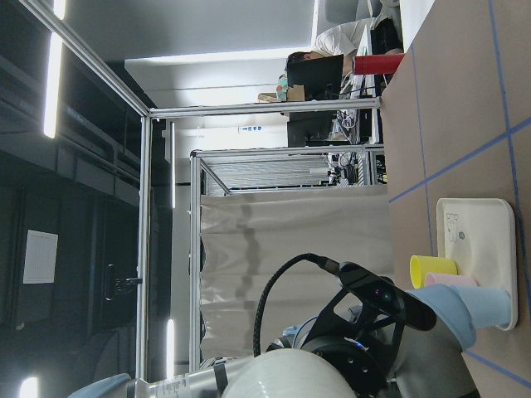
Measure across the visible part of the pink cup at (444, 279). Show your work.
Physical span: about 9.3 cm
Edges: (426, 279), (473, 279)
Span in the image = 473 - 426 = 47 px
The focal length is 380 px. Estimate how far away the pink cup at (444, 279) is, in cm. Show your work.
Distance = focal length * physical span / span in the image = 380 * 9.3 / 47 = 75.2 cm
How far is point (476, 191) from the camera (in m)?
0.745
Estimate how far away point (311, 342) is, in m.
0.403
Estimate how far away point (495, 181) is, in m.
0.674
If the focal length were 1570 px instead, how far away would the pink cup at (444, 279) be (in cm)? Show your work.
Distance = focal length * physical span / span in the image = 1570 * 9.3 / 47 = 310.7 cm
